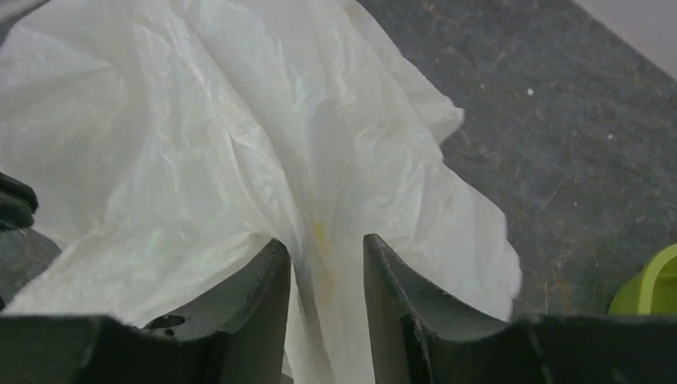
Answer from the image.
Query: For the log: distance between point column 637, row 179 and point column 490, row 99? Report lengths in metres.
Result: 0.173 metres
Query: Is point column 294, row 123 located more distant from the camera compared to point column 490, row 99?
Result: no
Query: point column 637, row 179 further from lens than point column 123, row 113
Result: yes
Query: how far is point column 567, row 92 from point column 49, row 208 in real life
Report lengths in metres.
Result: 0.504 metres
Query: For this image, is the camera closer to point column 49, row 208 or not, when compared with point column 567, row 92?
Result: yes
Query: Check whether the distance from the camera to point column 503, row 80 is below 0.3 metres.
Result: no
